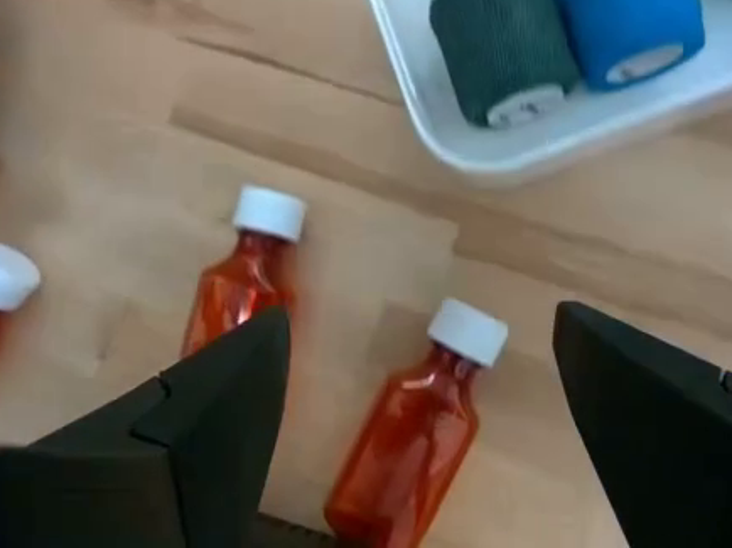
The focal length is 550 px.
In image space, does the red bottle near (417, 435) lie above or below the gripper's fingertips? The red bottle near (417, 435) appears below the gripper's fingertips in the picture.
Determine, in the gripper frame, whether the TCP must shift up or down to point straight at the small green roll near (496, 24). It's up in the gripper's frame.
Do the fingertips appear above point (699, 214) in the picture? No.
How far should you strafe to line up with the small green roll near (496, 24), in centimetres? I'd say 3 centimetres right.
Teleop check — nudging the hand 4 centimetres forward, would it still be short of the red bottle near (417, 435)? yes
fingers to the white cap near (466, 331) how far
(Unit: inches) Distance is 5 inches.
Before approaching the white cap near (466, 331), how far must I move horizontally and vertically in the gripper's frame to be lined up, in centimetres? Go 2 centimetres right and 6 centimetres down.
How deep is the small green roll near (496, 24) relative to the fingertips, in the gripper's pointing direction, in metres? About 0.13 metres along the axis.
